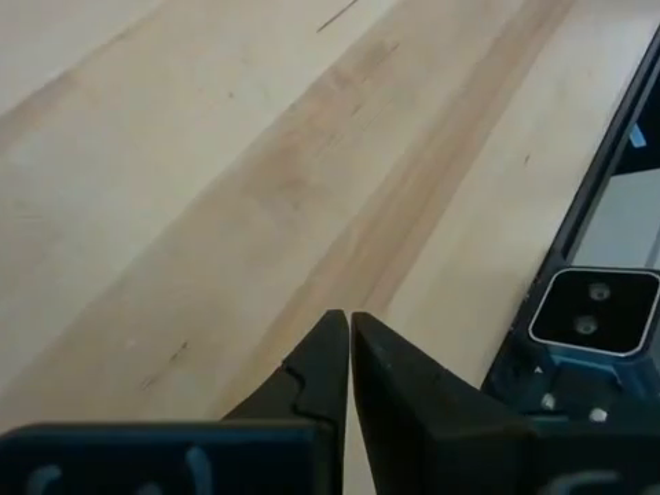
Determine the distance from the point at (433, 186) to the point at (57, 29). In mm, please.
Answer: about 153 mm
Could you estimate how far the point at (57, 29) is from the camera in mm?
Answer: about 115 mm
How far off is the point at (217, 171) from whoever took this picture in mm?
Answer: about 141 mm
Which object lies further away from the lens, the point at (433, 186) or the point at (521, 260)?
Answer: the point at (521, 260)
Q: distance between the point at (68, 318) and the point at (521, 260) in mm?
Answer: about 214 mm
